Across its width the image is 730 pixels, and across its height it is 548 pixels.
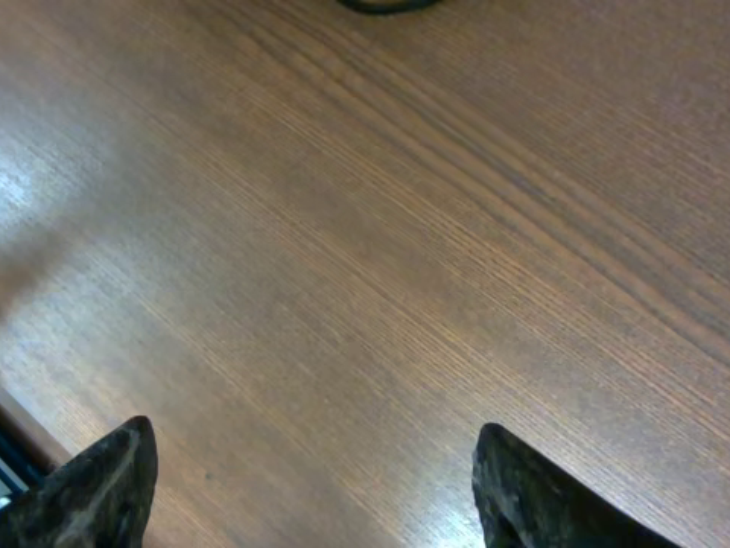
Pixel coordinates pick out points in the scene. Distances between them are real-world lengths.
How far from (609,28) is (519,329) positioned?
0.151 meters

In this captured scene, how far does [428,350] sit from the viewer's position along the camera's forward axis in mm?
273

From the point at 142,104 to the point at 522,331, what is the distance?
265 mm

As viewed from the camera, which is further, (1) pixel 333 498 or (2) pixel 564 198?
(1) pixel 333 498

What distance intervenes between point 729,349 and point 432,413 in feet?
0.463

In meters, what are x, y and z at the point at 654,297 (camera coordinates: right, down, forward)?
(0.137, 0.011, 0.248)

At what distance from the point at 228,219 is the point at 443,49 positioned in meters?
0.153

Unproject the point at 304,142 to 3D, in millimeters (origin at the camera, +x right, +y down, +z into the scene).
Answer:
(-35, -75, 281)

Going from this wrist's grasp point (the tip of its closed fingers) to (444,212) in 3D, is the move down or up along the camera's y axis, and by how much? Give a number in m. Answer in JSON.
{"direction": "up", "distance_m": 0.067}

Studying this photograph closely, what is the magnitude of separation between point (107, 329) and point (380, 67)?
242 millimetres

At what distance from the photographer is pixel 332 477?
29.1 cm

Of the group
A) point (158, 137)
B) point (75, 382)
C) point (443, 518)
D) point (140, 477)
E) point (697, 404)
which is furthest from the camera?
point (75, 382)

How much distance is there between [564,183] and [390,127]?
9.3cm

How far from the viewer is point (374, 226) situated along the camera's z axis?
0.275m

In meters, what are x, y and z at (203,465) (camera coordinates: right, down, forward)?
(-0.105, 0.123, 0.310)

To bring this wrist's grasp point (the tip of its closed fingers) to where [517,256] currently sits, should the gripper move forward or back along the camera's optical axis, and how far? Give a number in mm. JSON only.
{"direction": "forward", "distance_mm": 165}

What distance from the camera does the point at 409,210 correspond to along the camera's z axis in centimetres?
27.0

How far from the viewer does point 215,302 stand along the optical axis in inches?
11.83

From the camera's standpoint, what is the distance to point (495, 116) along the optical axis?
0.846ft

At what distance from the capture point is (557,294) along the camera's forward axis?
257 mm

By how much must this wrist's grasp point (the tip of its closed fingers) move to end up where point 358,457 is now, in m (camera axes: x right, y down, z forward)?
(0.004, 0.071, 0.192)

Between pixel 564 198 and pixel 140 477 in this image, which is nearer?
pixel 140 477

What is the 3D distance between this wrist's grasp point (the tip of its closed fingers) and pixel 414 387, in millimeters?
187

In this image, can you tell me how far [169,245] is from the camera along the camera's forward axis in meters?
0.305

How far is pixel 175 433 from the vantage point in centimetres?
31.3

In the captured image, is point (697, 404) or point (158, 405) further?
point (158, 405)

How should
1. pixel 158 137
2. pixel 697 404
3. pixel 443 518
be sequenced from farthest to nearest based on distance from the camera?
pixel 158 137 → pixel 443 518 → pixel 697 404
